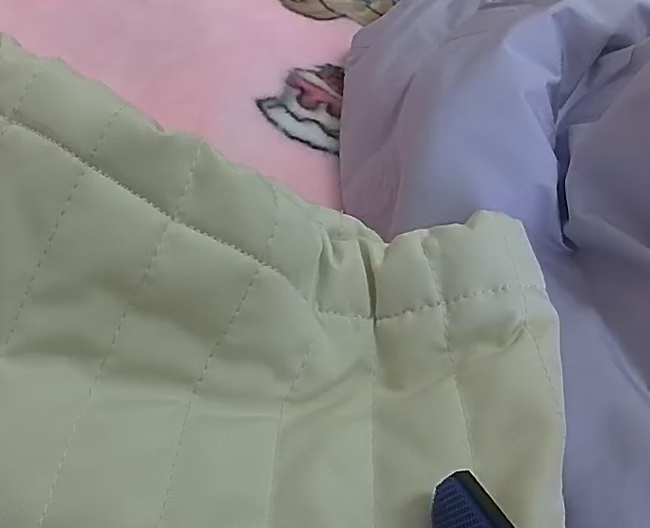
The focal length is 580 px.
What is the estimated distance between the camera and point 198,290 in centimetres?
13.5

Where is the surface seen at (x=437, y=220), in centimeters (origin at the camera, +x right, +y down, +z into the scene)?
(3.7, -1.5, 19.0)

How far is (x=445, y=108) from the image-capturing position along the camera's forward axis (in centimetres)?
20.7

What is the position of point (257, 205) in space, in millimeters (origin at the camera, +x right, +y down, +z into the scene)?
(-16, -15, 143)

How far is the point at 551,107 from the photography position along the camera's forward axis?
205mm

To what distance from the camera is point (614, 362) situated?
0.15 metres

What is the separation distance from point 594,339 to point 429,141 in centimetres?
8.8

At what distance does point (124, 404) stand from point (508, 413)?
0.293 feet

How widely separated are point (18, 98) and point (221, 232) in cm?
6.4

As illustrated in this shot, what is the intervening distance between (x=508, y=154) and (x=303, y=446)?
12.6 cm

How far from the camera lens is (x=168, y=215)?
5.33 inches

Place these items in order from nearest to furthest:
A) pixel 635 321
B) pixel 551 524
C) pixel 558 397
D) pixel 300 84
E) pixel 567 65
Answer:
1. pixel 551 524
2. pixel 558 397
3. pixel 635 321
4. pixel 567 65
5. pixel 300 84

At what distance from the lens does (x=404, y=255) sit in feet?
0.52

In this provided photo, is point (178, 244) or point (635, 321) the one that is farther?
point (635, 321)

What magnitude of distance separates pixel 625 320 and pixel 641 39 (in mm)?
141

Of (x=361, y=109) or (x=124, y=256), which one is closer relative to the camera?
(x=124, y=256)

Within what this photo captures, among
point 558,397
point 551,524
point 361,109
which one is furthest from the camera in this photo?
point 361,109

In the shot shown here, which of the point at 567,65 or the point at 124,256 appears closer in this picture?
the point at 124,256

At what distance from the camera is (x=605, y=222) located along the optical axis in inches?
7.08

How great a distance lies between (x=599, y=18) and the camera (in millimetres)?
222

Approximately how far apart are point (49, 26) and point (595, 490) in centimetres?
35.7

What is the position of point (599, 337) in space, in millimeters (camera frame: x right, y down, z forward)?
(84, 19, 160)

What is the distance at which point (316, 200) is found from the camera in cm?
26.4
